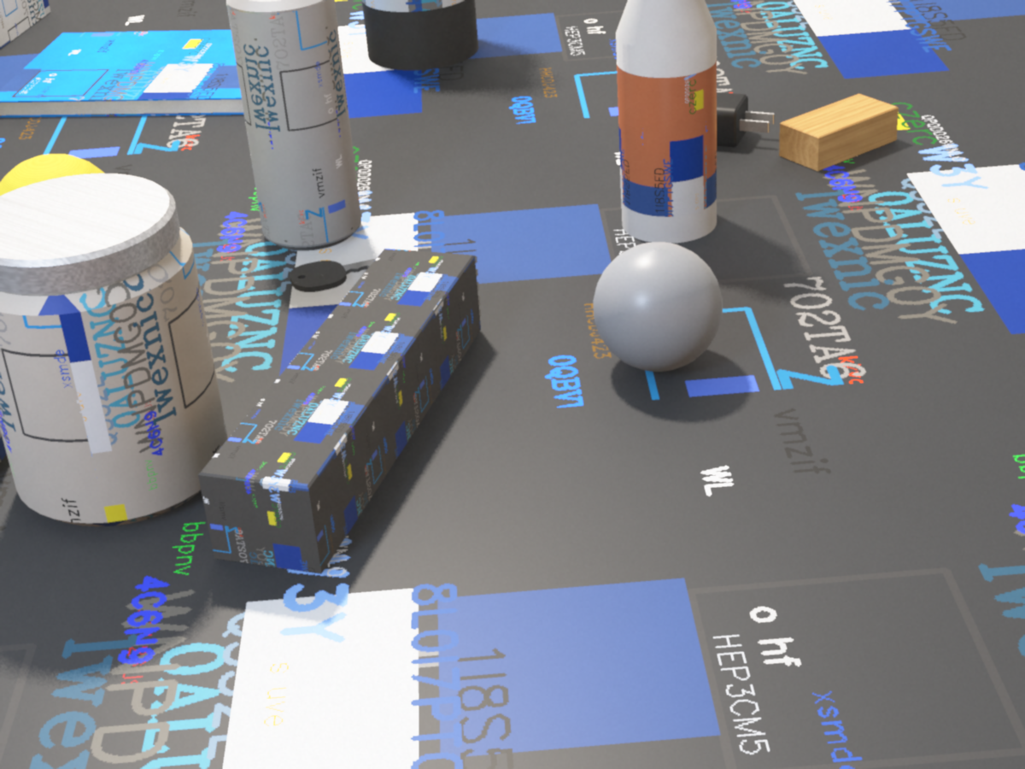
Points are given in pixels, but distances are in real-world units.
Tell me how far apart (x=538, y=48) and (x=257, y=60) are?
342mm

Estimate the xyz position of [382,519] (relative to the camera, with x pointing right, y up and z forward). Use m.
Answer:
(-0.051, -0.053, 0.638)

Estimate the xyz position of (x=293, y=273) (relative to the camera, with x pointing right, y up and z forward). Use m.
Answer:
(-0.111, 0.056, 0.823)

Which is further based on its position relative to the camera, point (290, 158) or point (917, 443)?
point (290, 158)

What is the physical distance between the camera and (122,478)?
63.0cm

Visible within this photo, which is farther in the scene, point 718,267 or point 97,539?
point 718,267

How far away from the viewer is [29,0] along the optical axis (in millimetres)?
1209

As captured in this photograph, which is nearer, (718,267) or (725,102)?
(718,267)

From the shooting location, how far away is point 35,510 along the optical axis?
64.8 centimetres

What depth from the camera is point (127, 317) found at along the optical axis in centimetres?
60.1

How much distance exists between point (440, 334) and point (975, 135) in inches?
15.17

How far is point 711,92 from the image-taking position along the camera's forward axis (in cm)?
80.3

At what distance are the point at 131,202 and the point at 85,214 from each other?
0.018 metres

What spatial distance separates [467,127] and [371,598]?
1.495 feet

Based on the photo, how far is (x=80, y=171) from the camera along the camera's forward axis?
80.6 centimetres

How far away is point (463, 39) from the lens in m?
1.082

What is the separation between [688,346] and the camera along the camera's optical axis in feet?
2.284
